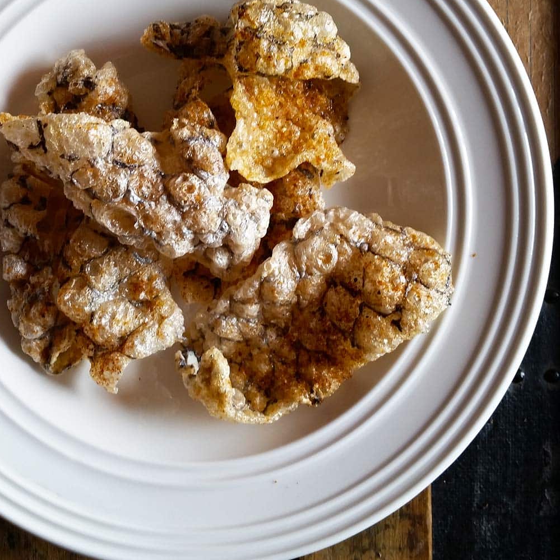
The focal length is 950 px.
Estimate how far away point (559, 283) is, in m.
0.34
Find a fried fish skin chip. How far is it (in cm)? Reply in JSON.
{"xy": [313, 315], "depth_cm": 29.3}
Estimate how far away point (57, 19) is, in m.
0.31
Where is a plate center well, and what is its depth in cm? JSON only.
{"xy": [151, 84], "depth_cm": 31.4}
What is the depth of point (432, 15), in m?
0.30
